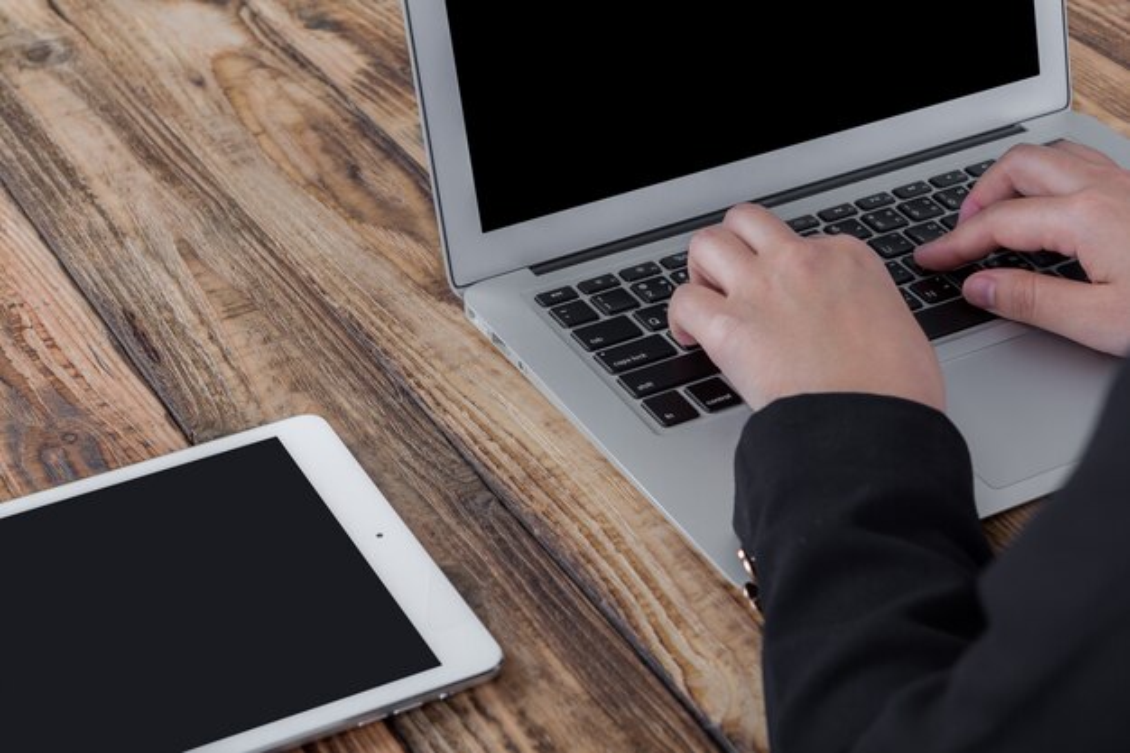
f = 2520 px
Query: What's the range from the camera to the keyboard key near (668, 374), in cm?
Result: 108.3 centimetres
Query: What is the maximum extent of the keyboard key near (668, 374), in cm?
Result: 3.9 centimetres
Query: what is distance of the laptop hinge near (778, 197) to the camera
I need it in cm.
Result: 120.2 centimetres
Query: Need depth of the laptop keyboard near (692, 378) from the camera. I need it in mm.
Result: 1081 millimetres
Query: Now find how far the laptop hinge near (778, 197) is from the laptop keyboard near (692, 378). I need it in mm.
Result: 156 millimetres
